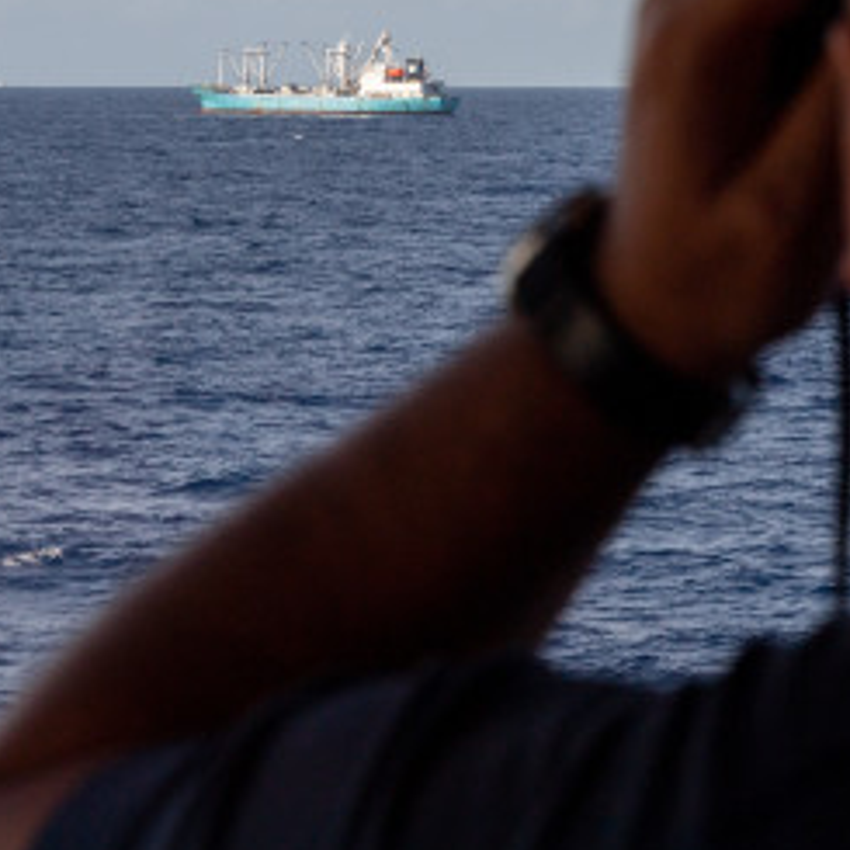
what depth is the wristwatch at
About 894 millimeters
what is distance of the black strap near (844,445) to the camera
About 958 millimeters
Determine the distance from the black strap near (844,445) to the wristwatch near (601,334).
About 93 millimeters
